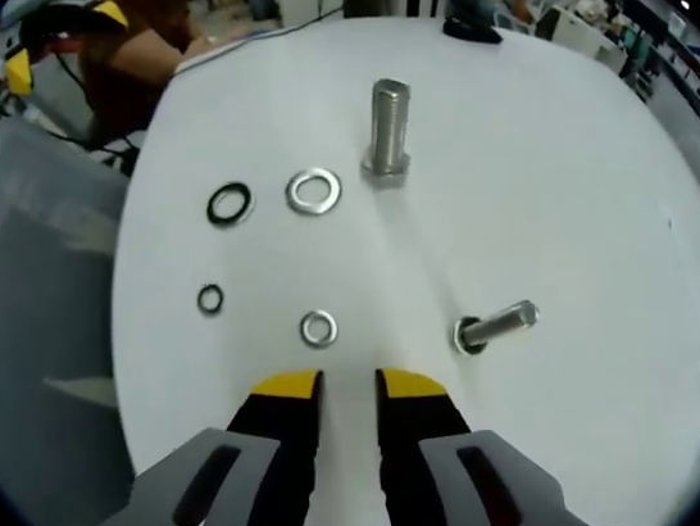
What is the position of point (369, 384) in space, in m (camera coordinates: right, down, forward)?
(0.010, 0.059, 0.124)

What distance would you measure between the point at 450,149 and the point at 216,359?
0.687ft

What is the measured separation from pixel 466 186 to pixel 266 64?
0.269 m

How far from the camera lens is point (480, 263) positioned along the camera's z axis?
146 millimetres

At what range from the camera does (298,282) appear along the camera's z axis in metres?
0.145

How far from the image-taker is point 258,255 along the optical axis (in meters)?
0.152

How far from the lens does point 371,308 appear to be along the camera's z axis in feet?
0.456

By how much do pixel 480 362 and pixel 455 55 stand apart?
35.0 centimetres

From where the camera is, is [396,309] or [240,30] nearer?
[396,309]

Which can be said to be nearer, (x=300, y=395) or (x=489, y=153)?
(x=300, y=395)

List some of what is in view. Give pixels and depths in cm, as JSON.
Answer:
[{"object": "small upright bolt", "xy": [496, 325], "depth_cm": 9.1}, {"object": "large upright bolt", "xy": [389, 130], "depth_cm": 13.2}]

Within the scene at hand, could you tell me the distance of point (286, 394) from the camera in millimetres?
82

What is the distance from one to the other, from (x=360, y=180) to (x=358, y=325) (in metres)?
0.092

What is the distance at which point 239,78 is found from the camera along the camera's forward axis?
240 mm

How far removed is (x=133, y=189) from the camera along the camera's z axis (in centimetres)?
18.2

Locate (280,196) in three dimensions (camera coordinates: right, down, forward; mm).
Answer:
(-45, -43, 168)

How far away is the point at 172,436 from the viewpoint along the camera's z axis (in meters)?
0.109

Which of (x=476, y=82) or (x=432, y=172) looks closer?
(x=432, y=172)
